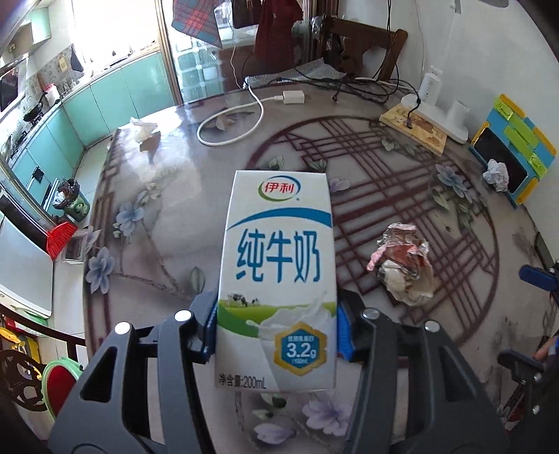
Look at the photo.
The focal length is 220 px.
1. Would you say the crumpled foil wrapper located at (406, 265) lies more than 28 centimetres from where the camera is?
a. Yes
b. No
b
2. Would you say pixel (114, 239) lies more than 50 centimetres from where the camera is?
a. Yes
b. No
b
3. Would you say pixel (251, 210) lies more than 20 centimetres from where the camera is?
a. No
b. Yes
a
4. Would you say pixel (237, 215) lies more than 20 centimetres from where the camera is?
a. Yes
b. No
b
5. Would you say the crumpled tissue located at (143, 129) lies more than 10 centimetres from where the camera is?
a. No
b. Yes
b
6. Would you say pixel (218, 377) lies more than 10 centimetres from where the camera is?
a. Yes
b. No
b
